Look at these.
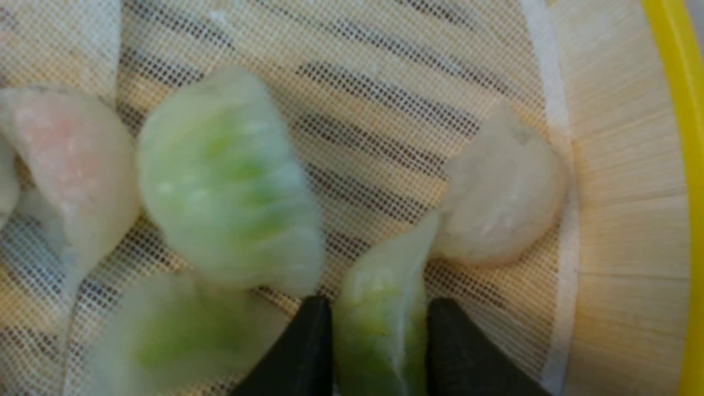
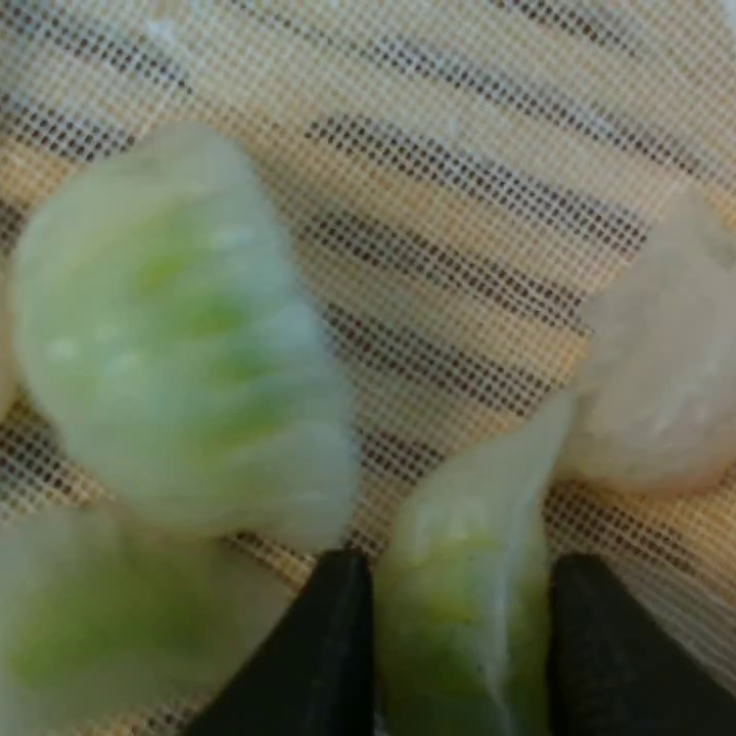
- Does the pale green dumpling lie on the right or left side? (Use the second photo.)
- Left.
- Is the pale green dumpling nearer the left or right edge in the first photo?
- Left.
